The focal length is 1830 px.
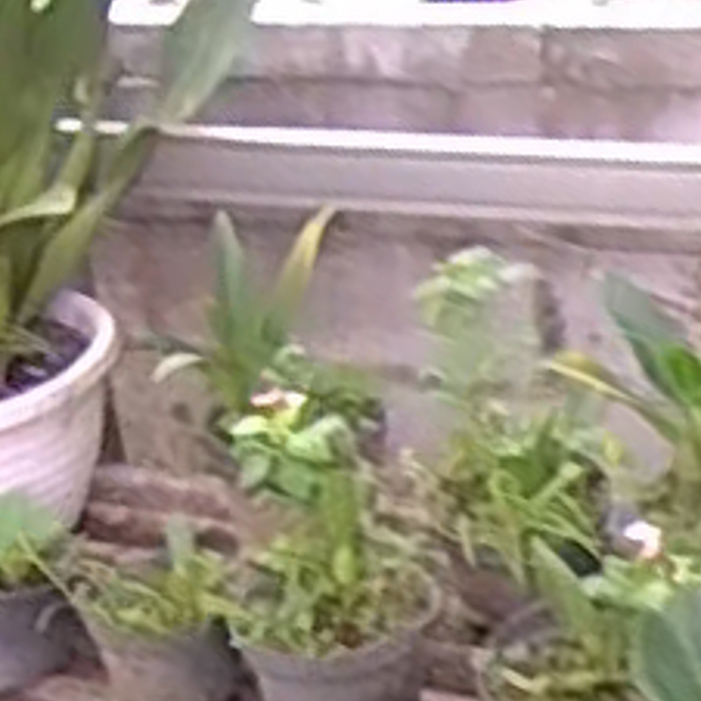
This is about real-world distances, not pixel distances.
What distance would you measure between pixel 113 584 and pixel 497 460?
360 millimetres

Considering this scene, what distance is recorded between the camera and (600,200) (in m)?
1.852

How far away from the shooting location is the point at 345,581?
155.4cm

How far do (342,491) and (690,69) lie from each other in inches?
30.67

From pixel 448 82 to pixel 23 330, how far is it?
0.593 m

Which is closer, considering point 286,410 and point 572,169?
point 286,410

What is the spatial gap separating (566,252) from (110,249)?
59.4cm

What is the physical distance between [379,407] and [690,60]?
563mm

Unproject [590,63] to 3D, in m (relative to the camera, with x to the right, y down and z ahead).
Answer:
(0.269, -0.319, 2.052)

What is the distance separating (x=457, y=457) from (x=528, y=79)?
62.9 cm

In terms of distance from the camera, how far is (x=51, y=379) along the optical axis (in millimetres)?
1791

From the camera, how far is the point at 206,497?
205.8cm

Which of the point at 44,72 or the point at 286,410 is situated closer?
the point at 286,410

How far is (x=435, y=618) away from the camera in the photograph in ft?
5.037

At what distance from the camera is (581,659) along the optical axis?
1431 millimetres

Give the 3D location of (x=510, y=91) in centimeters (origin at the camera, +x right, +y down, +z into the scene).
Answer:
(18.3, -29.5, 210.4)

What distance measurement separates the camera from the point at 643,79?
6.732 ft

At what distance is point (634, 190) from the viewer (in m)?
1.832

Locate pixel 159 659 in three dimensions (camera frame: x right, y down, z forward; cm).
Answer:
(-16.6, 26.9, 158.5)

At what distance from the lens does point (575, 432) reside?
1.633 metres
